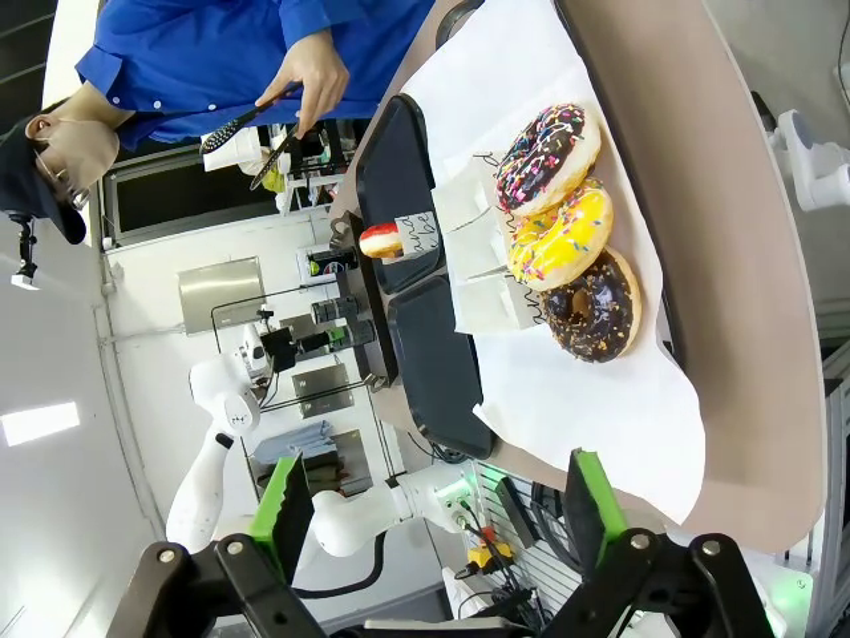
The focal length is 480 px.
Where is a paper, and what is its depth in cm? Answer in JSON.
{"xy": [624, 414], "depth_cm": 36.1}
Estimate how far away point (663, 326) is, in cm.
32.2
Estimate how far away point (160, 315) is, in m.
2.78
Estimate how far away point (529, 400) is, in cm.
48.1
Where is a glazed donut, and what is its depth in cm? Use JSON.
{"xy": [381, 239], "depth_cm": 64.6}
